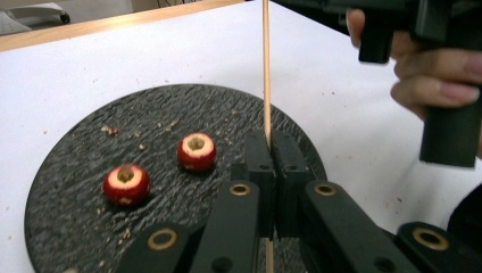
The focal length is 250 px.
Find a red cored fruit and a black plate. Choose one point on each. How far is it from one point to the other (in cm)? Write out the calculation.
Red cored fruit: at (196, 147), depth ≈ 19.9 cm
Black plate: at (81, 230), depth ≈ 15.1 cm
Difference across the image ≈ 7.9 cm
Depth difference = 19.9 − 15.1 = 4.8 cm
Distance = √(difference across the image² + depth difference²) = √(7.9² + 4.8²) = 9.2 cm
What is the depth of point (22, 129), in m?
0.221
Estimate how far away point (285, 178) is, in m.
0.076
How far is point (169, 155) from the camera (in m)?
0.208
